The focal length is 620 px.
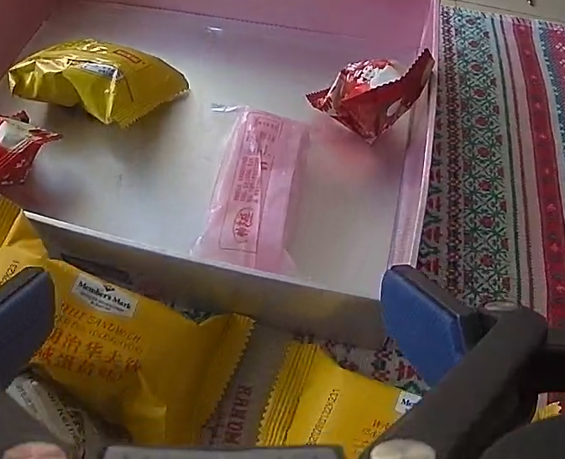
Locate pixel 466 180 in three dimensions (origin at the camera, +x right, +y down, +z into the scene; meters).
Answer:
(0.095, -0.023, 0.312)

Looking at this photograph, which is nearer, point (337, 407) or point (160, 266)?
point (337, 407)

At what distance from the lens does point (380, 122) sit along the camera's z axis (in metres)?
0.299

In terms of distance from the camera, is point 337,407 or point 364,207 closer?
point 337,407

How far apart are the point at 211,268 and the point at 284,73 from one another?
160 mm

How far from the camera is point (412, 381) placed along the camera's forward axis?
9.99 inches

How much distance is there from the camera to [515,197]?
30.7 centimetres

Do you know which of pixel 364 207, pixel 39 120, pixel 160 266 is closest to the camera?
pixel 160 266

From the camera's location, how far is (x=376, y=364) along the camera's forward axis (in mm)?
258

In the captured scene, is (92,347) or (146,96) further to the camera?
(146,96)

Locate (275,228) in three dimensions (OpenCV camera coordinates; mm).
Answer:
(-3, 0, 259)

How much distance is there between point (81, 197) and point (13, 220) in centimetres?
6.7

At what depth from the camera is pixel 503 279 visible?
281mm

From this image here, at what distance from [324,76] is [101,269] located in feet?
0.564

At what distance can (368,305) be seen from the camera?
0.228 m

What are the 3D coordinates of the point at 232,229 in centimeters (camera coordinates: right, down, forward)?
(-2.0, 0.0, 25.9)

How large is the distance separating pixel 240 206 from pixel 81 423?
111 mm

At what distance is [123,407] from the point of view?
21.7 cm

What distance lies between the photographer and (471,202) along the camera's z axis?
0.305 metres

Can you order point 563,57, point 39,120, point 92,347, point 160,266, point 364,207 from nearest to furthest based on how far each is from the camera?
point 92,347, point 160,266, point 364,207, point 39,120, point 563,57

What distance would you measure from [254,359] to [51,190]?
5.29 inches

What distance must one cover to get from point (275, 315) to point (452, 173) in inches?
4.98

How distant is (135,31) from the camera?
36.8 cm
